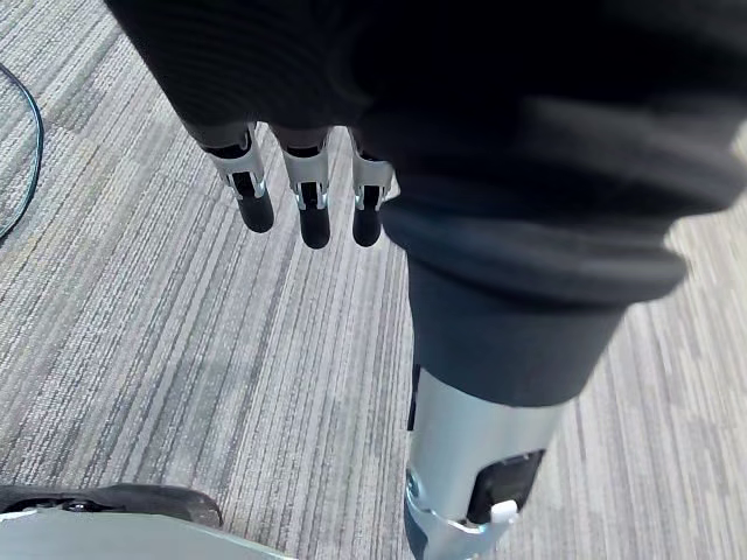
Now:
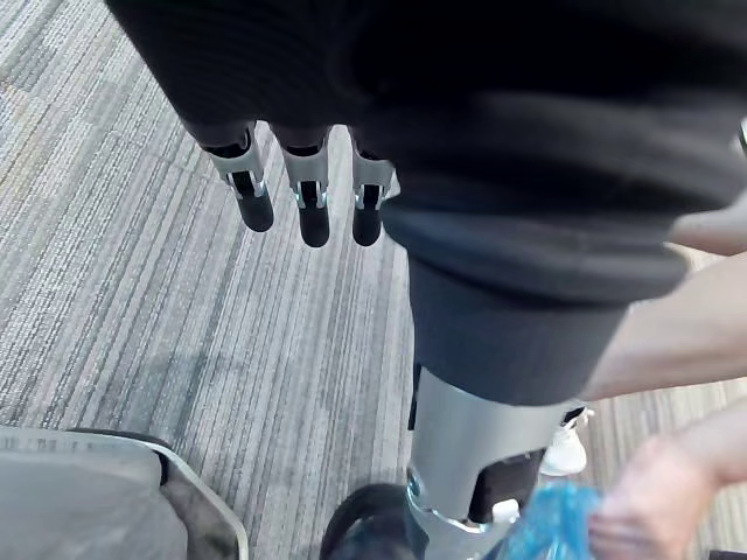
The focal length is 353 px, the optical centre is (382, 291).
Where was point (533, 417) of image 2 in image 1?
on the gripper
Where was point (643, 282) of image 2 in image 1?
on the gripper
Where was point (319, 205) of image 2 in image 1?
on the gripper
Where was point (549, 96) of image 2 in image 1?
on the gripper
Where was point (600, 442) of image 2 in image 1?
[664, 488]
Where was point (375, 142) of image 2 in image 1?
on the gripper
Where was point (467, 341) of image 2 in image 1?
on the gripper
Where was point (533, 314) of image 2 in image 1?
on the gripper
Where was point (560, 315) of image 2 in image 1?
on the gripper
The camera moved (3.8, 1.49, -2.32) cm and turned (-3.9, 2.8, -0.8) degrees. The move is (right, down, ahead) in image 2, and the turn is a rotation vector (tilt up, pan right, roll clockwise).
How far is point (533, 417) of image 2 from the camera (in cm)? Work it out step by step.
Same point in image 1: it moves with the camera, so can't triangulate
Depth by eye ≈ 6.5 cm
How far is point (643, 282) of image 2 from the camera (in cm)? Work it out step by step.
Same point in image 1: it moves with the camera, so can't triangulate
Depth by eye ≈ 5.4 cm
